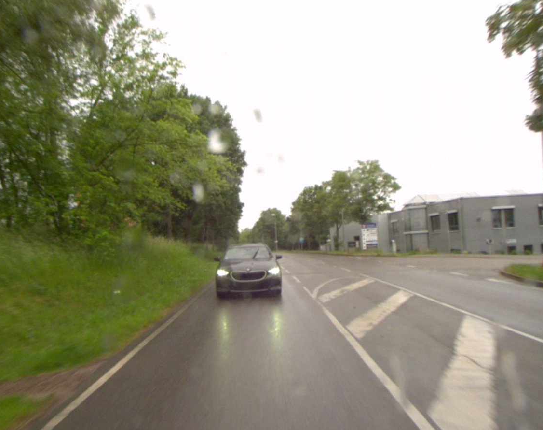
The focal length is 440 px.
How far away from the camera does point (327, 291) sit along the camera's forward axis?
42.7 ft

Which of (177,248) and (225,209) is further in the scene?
(225,209)

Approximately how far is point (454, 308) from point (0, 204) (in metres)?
16.8

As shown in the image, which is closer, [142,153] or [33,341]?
[33,341]

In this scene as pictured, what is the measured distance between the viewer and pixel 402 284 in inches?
559

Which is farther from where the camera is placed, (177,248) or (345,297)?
(177,248)

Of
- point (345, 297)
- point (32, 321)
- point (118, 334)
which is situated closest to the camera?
point (118, 334)

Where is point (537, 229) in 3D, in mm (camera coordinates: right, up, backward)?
(25329, -1442, -42506)

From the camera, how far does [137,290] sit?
46.9 ft

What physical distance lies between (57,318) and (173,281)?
9974 millimetres

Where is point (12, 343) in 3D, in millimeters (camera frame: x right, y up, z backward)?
(-4379, -2176, -7185)

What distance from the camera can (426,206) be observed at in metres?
49.2

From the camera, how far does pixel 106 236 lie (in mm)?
15166

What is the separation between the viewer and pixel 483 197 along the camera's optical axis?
42.1 metres

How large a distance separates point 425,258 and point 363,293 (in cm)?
1728

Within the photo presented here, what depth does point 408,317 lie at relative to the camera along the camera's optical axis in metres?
8.52

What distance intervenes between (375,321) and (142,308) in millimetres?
5905

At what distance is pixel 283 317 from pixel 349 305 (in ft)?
6.33

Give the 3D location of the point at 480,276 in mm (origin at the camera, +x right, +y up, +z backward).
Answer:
(7325, -2199, -15509)

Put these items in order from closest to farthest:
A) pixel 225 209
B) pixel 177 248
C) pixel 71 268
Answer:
pixel 71 268 → pixel 177 248 → pixel 225 209

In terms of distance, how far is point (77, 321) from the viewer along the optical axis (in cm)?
938

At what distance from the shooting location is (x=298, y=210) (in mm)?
67160

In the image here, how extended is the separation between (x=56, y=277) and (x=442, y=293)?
1070cm
